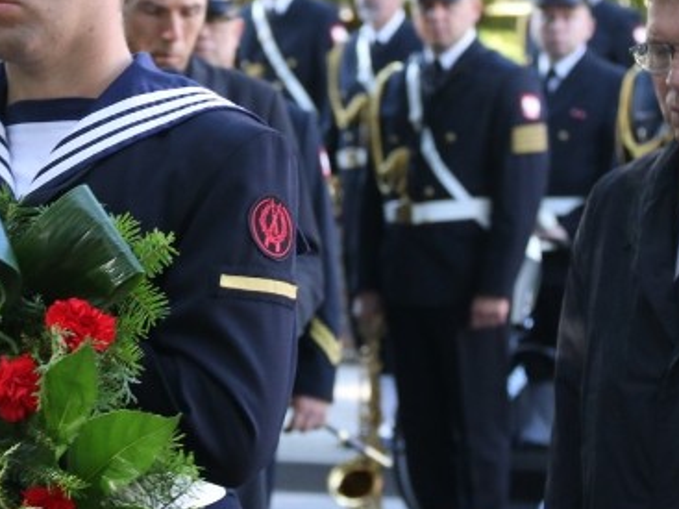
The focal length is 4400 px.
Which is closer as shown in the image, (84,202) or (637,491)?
(84,202)

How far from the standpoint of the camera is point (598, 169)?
67.8 ft

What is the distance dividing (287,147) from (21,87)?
1.28ft

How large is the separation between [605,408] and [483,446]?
925 cm

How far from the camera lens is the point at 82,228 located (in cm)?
541

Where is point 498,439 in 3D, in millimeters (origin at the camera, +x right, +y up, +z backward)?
(587, -683, -16288)

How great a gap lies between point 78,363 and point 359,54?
18.5 metres

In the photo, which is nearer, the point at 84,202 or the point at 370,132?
the point at 84,202

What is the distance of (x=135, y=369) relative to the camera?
548 centimetres

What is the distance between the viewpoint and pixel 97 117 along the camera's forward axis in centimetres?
604

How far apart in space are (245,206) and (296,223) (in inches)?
6.2

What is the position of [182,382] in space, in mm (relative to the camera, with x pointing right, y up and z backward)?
(-203, -165, -5683)

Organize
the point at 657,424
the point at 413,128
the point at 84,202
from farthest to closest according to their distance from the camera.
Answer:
the point at 413,128
the point at 657,424
the point at 84,202

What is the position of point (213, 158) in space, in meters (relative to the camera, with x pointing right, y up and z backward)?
(-0.17, 0.13, -5.96)

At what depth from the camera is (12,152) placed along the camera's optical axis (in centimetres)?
613

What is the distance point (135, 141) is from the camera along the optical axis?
6.01 metres

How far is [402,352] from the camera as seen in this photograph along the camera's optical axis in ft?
54.8

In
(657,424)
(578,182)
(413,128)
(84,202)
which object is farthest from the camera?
(578,182)

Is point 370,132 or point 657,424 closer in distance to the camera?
point 657,424

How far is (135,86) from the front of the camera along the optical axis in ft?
20.2

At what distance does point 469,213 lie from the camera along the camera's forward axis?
16454 mm

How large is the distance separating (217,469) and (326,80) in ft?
62.5

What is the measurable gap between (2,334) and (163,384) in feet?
1.13
